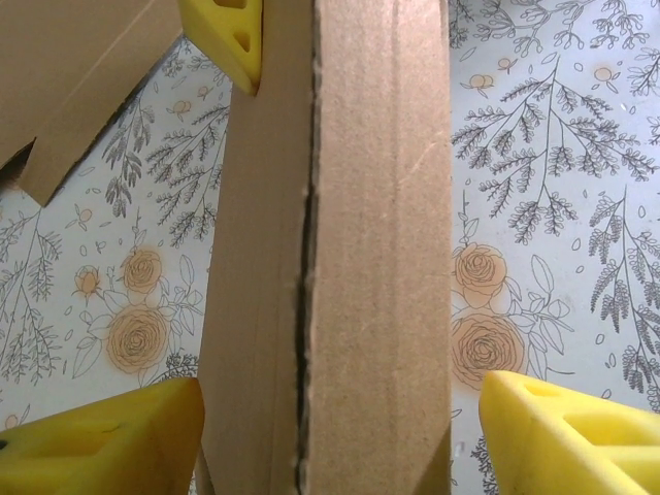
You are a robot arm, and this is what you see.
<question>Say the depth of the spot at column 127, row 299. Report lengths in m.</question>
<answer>0.246 m</answer>
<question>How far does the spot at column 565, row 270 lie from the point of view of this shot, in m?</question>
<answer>0.203 m</answer>
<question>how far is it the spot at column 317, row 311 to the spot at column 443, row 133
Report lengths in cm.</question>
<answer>4.8 cm</answer>
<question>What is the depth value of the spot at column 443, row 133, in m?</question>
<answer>0.087 m</answer>
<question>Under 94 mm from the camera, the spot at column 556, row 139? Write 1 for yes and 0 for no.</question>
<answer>0</answer>
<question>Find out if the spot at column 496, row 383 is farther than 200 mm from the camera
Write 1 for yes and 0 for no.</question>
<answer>0</answer>
